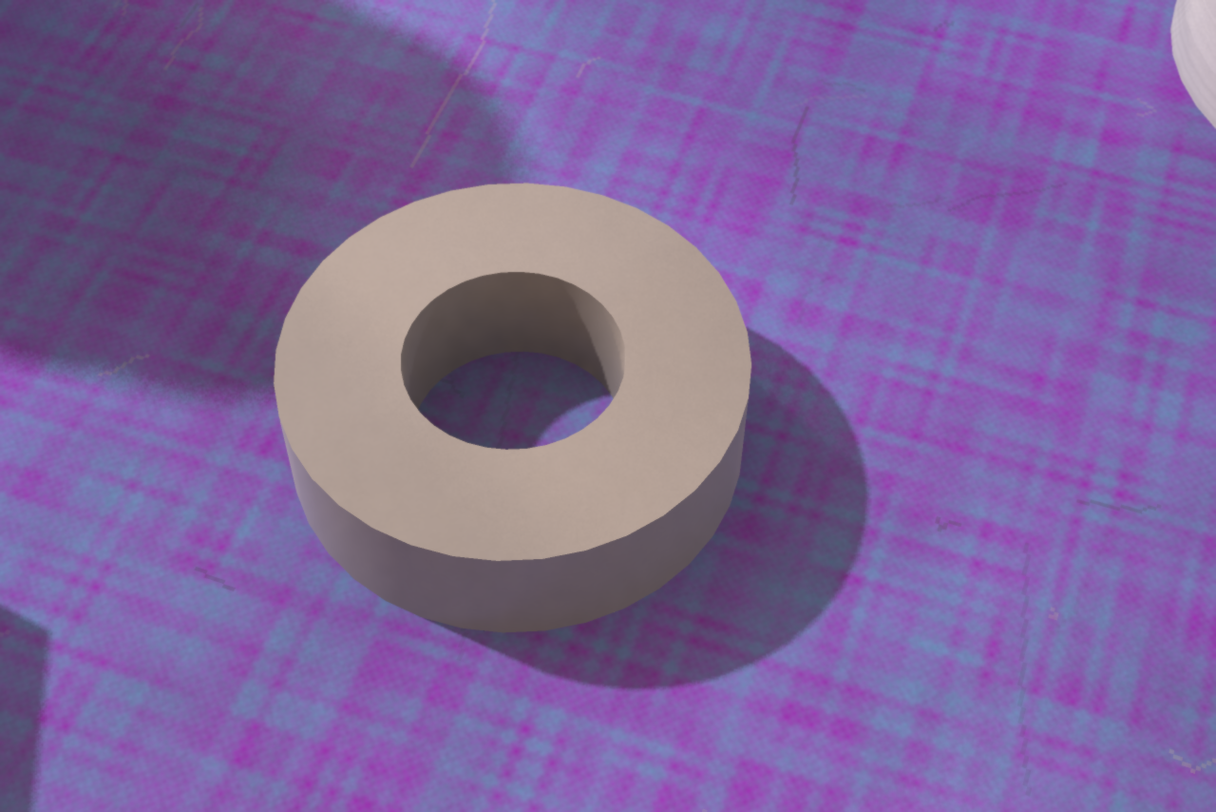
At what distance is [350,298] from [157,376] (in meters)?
0.04

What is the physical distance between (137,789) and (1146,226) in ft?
0.59

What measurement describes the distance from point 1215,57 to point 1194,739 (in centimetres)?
12.3

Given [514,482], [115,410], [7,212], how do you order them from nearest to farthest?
[514,482], [115,410], [7,212]

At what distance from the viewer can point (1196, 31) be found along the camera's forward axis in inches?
12.34

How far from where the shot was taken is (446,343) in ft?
0.91

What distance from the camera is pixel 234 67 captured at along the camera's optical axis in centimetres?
32.2

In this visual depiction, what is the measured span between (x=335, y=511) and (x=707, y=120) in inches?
4.22

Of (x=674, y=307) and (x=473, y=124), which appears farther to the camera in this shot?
(x=473, y=124)

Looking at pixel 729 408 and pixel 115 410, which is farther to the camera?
pixel 115 410

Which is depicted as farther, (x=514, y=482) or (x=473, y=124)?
(x=473, y=124)

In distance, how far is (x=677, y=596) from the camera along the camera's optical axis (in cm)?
25.8

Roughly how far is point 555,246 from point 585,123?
49 millimetres

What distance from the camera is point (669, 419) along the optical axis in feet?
0.83

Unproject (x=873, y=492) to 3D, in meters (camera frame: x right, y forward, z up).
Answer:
(0.039, 0.269, -0.013)

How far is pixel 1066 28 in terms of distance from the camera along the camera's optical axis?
0.33m

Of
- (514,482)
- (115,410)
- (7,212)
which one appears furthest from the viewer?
(7,212)

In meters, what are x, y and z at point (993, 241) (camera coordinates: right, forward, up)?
(0.063, 0.299, 0.027)

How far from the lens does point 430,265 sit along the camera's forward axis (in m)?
0.27

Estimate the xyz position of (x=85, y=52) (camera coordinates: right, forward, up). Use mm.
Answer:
(-92, 324, 63)

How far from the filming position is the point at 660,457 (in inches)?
9.82

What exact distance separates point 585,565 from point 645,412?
0.96 inches

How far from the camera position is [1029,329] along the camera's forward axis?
288mm
